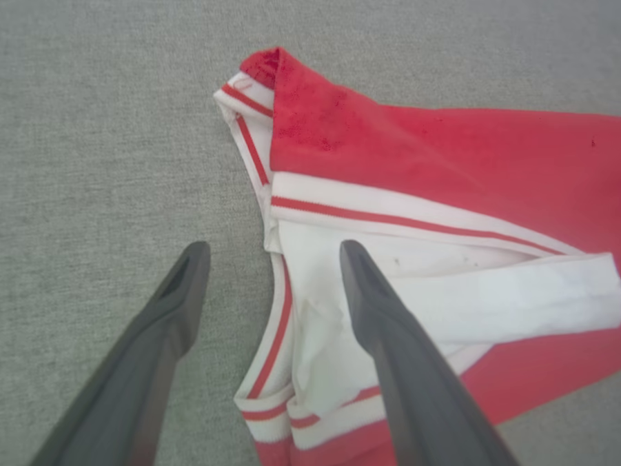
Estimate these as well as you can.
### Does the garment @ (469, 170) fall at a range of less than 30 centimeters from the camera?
yes

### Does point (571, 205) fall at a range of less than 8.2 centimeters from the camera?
no

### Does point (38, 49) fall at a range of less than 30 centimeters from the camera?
yes

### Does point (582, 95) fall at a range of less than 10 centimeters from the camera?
no

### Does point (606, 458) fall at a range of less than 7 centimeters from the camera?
no

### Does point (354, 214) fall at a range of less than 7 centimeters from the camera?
no

